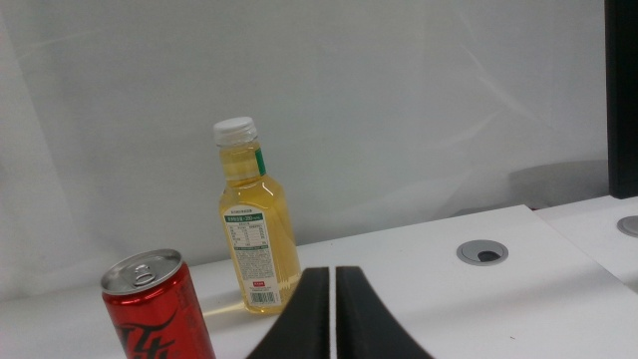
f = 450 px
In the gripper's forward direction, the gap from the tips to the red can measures 159 millimetres.
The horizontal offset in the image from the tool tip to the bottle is 68 millimetres to the left.
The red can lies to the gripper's left.
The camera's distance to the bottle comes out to 431 millimetres.
